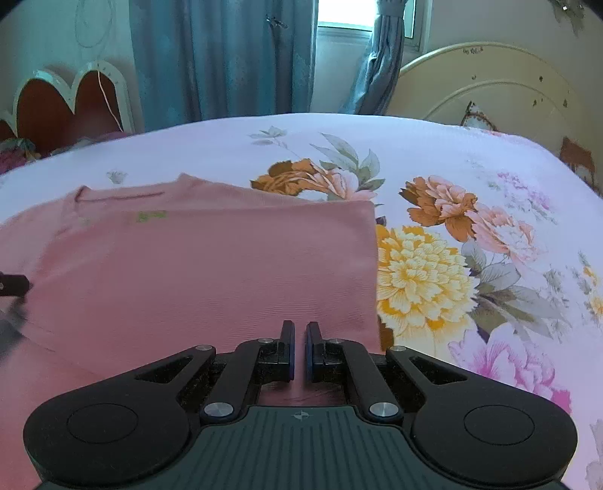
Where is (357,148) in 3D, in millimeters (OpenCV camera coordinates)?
(84, -156, 359)

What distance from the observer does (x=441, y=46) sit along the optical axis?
3.093 ft

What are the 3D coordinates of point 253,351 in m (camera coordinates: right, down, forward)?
(-0.014, 0.030, 0.089)

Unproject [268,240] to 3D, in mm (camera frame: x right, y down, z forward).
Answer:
(-23, -17, 224)

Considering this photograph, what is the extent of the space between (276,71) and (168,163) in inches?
37.95

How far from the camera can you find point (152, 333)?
0.527 feet

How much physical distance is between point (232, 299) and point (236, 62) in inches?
48.71

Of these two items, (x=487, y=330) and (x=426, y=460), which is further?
(x=487, y=330)

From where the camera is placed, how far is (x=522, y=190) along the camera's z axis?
1.011ft

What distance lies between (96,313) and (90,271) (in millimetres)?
52

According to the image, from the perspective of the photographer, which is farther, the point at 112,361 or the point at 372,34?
the point at 372,34

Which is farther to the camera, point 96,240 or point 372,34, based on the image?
point 372,34

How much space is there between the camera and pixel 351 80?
112.0 cm

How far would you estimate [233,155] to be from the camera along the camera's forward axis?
1.126 feet

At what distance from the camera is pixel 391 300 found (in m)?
0.192

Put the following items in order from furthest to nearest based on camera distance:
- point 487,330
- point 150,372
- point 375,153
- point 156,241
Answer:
point 375,153 → point 156,241 → point 487,330 → point 150,372

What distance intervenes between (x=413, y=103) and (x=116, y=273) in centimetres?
140.5

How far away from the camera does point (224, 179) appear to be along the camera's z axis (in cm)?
30.2

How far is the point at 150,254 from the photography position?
0.695 ft

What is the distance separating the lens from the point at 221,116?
118.2cm

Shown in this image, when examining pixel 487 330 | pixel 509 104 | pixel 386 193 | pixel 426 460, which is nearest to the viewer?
pixel 426 460

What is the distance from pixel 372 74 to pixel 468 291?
118.9cm

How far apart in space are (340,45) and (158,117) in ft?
3.084
